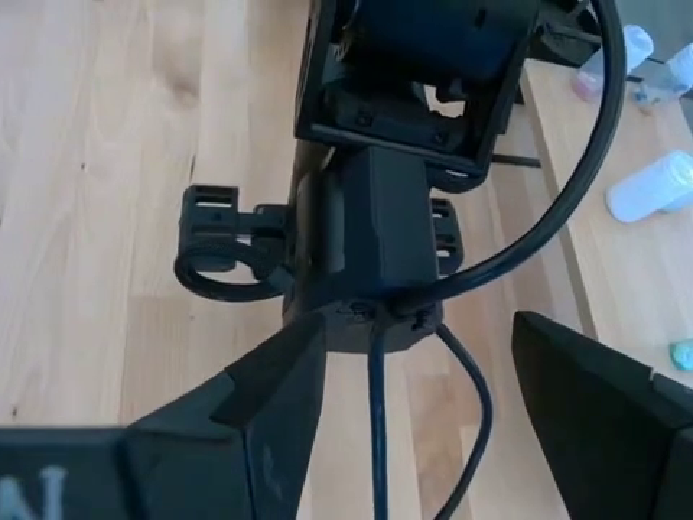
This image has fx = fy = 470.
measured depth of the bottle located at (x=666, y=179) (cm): 34.7
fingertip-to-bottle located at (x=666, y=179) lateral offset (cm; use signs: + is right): +21.0
